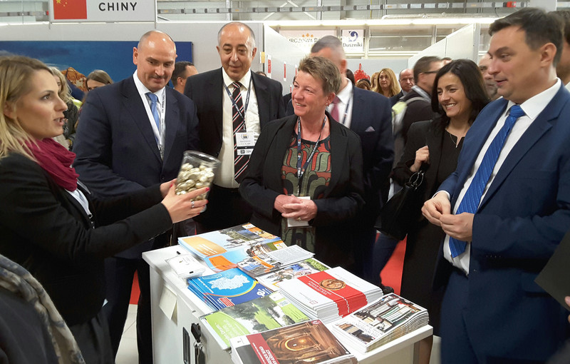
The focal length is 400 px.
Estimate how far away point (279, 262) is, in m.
1.789
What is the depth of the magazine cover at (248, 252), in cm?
185.4
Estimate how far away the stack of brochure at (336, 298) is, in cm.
146.7
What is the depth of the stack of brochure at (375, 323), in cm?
132.7
